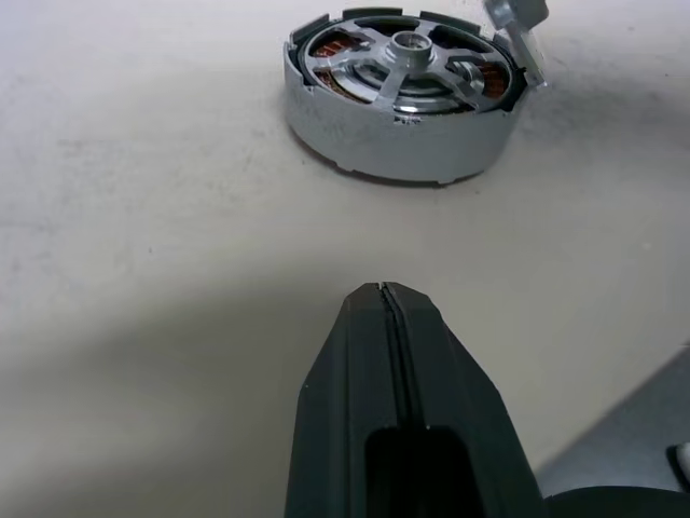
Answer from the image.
From the camera, how far is the motor housing located at <400, 130>?
5.4 inches.
Given the spot at <512, 226> and the spot at <99, 382>, return the one farther from the camera.
The spot at <512, 226>.
depth of the spoked rotor located at <406, 59>
6.0 inches.
Which of these is closer to the viewer: the spot at <468, 267> or the spot at <38, 95>?
The spot at <468, 267>.
i need the depth for the spot at <528, 40>
6.2 inches.
Please tell me the depth of the spot at <500, 218> as seen from the camera.
5.7 inches.
In this picture, how far from the camera is the spot at <109, 153>?
5.9 inches.
